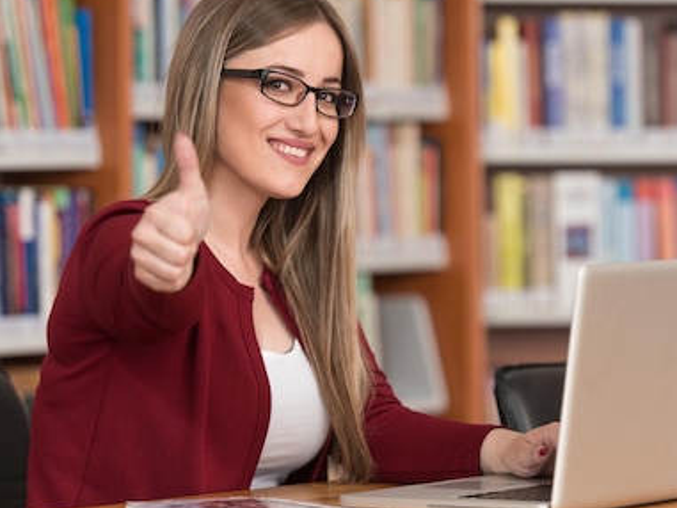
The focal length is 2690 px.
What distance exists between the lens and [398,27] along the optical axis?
6.10 meters

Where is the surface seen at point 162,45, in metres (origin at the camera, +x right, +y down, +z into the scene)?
(-0.37, -0.43, 5.60)

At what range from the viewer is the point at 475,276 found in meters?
6.19

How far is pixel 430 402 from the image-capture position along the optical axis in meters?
6.10

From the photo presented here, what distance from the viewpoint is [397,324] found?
20.3ft

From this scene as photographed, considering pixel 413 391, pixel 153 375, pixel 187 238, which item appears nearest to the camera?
pixel 187 238

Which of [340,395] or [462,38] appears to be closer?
[340,395]

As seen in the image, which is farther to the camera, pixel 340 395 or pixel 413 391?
pixel 413 391

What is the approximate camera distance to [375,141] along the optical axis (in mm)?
6056

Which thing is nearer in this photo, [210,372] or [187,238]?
[187,238]

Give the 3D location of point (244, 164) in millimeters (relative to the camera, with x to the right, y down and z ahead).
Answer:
(-113, -108, 3224)

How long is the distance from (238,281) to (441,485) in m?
0.53

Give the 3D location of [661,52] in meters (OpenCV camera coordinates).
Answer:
(0.77, -0.48, 6.39)

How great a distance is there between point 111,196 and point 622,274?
3.05 metres

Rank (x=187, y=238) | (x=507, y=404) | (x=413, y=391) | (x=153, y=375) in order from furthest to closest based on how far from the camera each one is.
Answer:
(x=413, y=391) > (x=507, y=404) > (x=153, y=375) > (x=187, y=238)

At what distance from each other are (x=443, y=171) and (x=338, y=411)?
302 centimetres

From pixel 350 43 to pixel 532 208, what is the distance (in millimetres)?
2951

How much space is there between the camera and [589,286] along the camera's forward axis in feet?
7.85

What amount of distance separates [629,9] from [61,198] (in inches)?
72.6

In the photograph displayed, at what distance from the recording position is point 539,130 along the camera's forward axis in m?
6.30

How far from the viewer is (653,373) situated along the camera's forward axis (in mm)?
2552

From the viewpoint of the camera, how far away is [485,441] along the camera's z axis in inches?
123

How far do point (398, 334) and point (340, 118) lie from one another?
2883 millimetres
